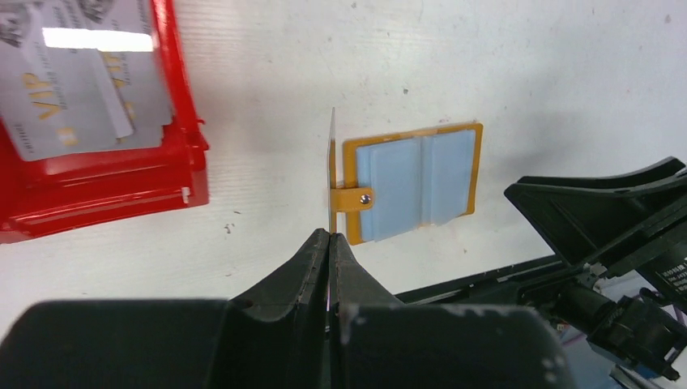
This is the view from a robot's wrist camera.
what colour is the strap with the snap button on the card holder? Orange-yellow, like mustard
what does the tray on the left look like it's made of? It looks like shiny plastic.
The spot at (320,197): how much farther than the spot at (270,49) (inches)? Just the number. 2.3
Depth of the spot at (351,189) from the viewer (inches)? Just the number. 12.6
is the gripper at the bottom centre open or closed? It looks closed or very nearly closed, with the fingertips together.
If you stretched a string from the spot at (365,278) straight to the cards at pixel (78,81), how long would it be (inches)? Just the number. 9.0
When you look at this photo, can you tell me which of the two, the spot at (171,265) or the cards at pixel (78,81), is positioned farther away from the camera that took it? spot at (171,265)
